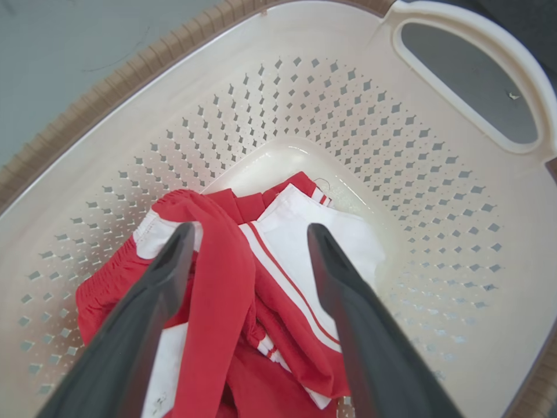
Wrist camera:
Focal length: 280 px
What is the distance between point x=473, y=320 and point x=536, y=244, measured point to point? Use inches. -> roughly 2.2 inches
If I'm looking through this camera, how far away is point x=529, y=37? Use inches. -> roughly 11.5 inches
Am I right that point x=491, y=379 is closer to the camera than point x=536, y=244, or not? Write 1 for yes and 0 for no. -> 1
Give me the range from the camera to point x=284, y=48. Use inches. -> roughly 7.1 inches
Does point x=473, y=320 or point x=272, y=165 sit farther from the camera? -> point x=272, y=165
